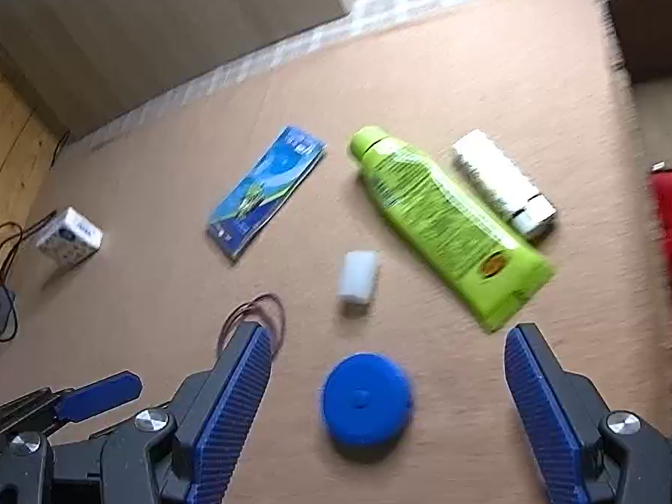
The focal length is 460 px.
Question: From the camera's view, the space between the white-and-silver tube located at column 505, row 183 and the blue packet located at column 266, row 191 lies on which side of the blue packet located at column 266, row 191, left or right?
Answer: right

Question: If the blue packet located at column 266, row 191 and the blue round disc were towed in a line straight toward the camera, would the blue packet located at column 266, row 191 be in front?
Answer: no

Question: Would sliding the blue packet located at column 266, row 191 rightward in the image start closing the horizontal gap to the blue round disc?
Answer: yes

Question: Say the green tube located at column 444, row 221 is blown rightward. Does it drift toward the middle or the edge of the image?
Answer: the edge

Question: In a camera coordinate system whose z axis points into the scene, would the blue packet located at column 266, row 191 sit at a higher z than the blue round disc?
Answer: yes

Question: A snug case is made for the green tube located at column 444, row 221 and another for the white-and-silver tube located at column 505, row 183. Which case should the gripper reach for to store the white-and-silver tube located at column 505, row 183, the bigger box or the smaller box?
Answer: the smaller box

